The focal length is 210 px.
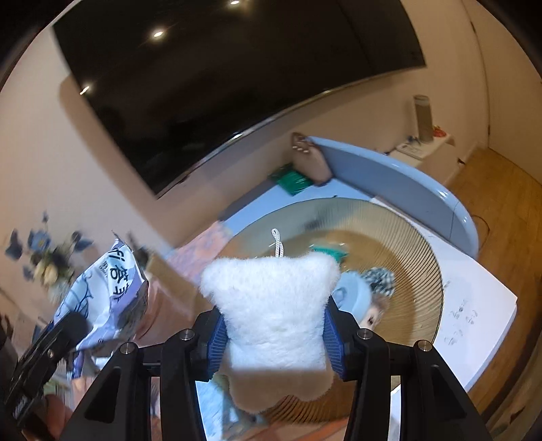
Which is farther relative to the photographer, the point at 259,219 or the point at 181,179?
the point at 181,179

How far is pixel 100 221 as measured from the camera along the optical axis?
1.270ft

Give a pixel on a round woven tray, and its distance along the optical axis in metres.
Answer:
(407, 244), 0.213 metres

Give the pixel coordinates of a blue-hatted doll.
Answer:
(356,295)

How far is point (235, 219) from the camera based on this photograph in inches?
18.69

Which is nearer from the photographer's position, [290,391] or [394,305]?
[290,391]

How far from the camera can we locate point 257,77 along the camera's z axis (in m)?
0.298

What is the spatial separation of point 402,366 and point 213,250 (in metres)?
0.397

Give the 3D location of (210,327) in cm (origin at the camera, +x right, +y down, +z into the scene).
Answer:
(-2.7, 3.7, 8.1)

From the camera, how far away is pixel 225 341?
0.092 metres

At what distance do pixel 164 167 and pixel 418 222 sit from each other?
1.421ft

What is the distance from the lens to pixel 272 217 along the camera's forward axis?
30.6 centimetres

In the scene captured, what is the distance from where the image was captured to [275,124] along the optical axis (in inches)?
18.26

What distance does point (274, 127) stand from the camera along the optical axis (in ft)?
1.532

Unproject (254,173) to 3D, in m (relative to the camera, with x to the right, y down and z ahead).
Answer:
(-0.047, -0.172, 0.515)

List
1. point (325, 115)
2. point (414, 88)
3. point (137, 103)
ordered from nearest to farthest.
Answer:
point (137, 103), point (325, 115), point (414, 88)

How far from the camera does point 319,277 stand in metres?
0.098

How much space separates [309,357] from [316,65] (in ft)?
1.596

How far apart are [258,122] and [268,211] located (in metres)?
0.187
